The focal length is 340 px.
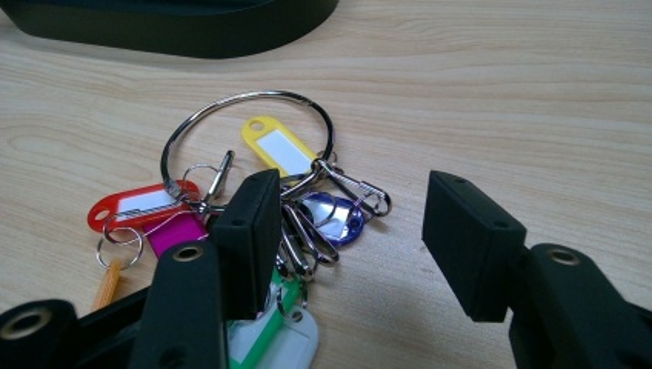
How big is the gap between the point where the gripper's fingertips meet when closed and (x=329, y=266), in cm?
3.2

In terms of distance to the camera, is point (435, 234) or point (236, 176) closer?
point (435, 234)

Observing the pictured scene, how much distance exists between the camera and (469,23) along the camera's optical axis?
216 millimetres

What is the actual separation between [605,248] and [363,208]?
92mm

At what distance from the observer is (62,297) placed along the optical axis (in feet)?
0.45

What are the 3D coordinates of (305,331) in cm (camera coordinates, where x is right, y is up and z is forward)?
(-0.7, -5.1, 11.6)

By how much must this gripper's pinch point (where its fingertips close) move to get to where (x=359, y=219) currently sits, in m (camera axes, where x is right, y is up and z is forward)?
(0.005, -0.008, 0.025)

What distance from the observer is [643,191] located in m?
0.14

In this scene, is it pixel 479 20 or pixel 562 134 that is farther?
pixel 479 20

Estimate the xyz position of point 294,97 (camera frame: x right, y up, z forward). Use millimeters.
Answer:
(-17, 48, 185)

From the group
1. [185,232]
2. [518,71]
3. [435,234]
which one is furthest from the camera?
[518,71]

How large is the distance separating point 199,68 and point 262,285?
0.607ft

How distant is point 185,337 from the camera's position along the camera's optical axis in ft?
0.16

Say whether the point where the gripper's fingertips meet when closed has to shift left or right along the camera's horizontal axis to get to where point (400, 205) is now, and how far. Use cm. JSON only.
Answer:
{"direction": "right", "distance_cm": 2.4}

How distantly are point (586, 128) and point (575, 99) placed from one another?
0.068ft

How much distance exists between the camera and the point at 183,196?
0.14 metres

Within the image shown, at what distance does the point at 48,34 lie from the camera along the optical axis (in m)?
0.25

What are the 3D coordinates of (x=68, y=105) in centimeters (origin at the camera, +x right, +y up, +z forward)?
(-16.1, 5.0, 20.8)

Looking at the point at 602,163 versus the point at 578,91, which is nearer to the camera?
the point at 602,163

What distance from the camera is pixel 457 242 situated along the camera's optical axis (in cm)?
8.3

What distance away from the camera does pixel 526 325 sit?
0.215ft

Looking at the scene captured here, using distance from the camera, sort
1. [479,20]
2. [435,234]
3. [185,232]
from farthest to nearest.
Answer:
[479,20] > [185,232] > [435,234]

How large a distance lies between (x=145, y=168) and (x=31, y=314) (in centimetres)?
12.9

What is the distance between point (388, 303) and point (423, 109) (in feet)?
0.34

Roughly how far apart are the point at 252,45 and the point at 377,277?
0.17 m

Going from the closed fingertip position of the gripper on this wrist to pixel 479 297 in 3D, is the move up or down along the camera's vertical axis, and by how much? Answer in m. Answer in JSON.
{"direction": "down", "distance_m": 0.019}

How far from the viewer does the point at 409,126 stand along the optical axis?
0.17 metres
